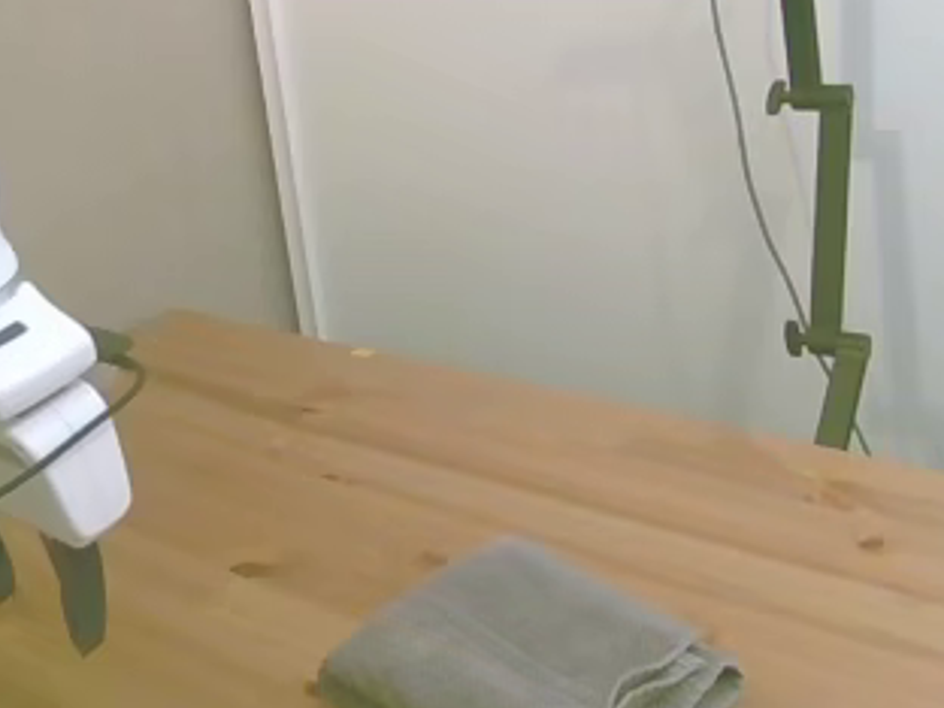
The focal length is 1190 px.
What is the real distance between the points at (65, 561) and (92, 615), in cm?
5.0
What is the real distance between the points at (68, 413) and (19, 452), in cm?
4.1
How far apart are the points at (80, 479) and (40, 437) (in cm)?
3.1
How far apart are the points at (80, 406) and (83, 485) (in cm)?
3.9
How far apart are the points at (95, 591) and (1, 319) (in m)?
0.172
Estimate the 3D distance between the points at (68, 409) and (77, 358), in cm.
2.6
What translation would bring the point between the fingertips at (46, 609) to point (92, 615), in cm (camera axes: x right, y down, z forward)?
3.5, -1.0, -3.7
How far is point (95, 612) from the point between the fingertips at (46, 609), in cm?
5.2
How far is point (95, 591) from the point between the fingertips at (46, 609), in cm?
6.1
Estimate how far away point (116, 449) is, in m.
0.606
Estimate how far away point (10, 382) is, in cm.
57.1
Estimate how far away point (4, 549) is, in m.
0.726
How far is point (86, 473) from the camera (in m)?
0.592
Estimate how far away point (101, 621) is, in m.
0.674
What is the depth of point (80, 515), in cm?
59.0
